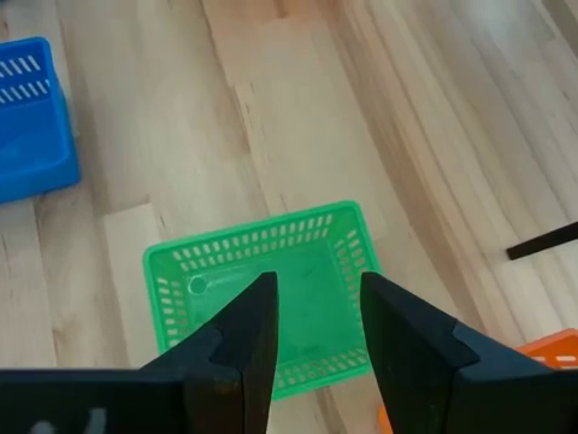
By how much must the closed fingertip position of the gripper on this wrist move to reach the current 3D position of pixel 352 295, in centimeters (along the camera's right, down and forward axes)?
(4.0, 4.4, 20.5)

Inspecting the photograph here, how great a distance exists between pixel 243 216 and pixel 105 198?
0.116m

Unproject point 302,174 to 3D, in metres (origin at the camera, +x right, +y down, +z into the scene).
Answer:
(0.012, -0.038, 0.347)

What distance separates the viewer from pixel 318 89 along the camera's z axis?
375 mm

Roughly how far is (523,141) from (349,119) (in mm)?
171

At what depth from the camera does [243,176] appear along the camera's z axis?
1.122ft

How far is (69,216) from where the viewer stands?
0.319 meters

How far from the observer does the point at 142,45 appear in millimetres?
375

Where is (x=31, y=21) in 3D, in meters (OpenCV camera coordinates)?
(-0.247, -0.188, 0.374)

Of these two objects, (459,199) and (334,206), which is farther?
(459,199)

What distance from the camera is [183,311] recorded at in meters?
0.294

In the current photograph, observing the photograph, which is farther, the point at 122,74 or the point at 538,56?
the point at 538,56

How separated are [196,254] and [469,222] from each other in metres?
0.237

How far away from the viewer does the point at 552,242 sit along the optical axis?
290 mm

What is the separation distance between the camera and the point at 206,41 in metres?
0.381

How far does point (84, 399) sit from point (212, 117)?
0.343 metres

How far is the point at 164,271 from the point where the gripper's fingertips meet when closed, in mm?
194

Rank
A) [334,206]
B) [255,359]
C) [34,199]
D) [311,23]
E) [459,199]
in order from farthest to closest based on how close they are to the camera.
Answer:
[311,23] → [459,199] → [34,199] → [334,206] → [255,359]

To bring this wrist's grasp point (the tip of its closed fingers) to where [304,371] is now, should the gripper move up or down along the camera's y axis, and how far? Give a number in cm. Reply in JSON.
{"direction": "down", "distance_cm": 9.1}

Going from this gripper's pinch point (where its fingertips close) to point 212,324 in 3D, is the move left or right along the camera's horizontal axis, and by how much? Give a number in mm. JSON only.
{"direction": "left", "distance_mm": 25}

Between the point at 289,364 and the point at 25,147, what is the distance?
11.23 inches

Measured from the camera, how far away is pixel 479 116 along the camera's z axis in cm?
38.1

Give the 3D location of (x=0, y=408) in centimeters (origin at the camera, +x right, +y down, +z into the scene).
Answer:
(-2.6, 1.7, 3.5)

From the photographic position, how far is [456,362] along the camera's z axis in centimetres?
6.1

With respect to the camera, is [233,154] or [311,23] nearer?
[233,154]

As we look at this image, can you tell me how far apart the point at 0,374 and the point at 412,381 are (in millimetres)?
66

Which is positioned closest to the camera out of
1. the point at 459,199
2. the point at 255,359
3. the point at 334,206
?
the point at 255,359
